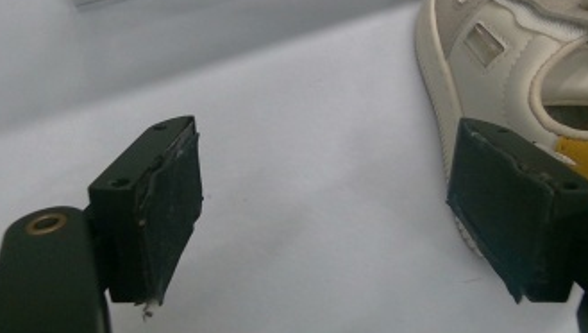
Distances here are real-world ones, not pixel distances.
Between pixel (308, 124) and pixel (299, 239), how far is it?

roughly 2.0 inches

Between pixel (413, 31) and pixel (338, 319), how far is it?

roughly 5.8 inches

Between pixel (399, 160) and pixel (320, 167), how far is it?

roughly 1.4 inches

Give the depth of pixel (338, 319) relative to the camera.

roughly 5.3 inches

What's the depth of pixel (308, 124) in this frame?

roughly 6.6 inches

